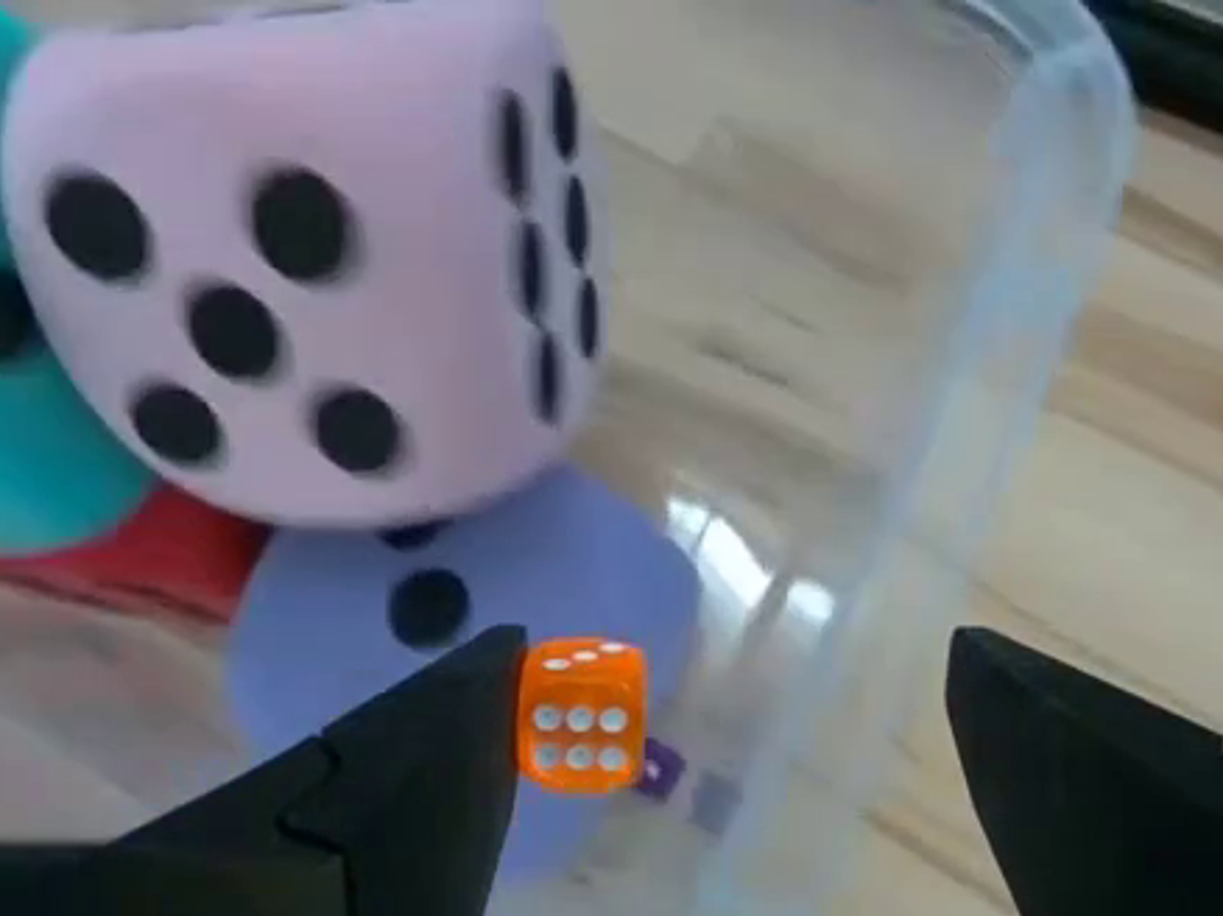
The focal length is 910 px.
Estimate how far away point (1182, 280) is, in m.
0.280
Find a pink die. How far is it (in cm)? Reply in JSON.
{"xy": [302, 191], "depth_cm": 12.5}
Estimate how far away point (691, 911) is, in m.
0.237
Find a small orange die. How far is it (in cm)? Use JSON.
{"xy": [582, 696], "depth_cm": 10.0}
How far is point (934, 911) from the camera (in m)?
0.233
